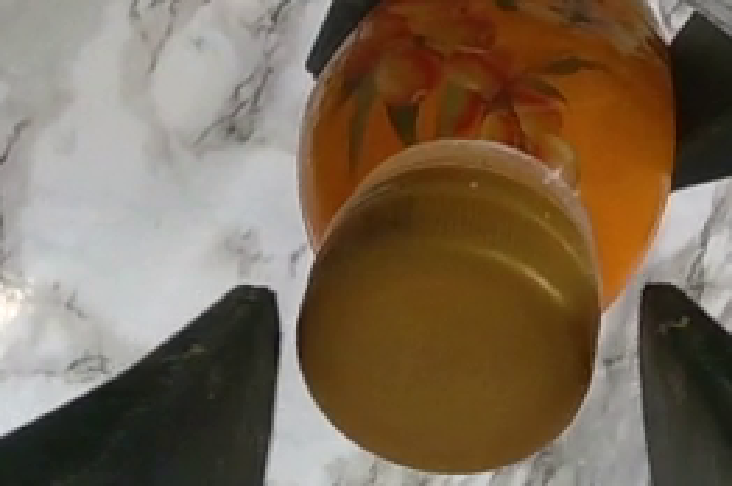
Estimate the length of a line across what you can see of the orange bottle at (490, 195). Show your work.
Real span: about 5.8 cm
Edge pixels: (304, 121), (642, 256)
Span in pixels = sqrt((642 - 304)^2 + (256 - 121)^2) = 364 px
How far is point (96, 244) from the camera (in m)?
0.346
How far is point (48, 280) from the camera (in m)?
0.341
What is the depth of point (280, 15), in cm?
36.6
